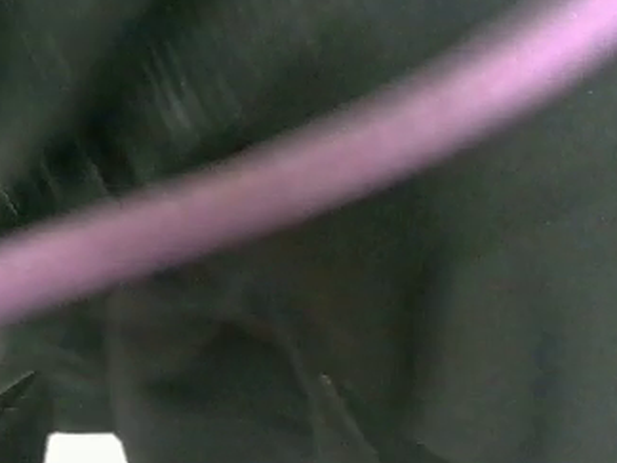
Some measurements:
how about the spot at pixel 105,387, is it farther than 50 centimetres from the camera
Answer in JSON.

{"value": false}

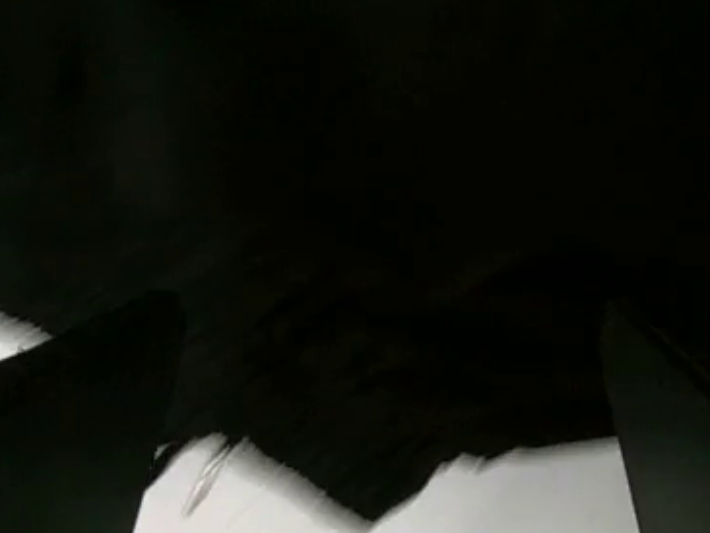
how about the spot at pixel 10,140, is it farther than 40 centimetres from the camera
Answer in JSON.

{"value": false}

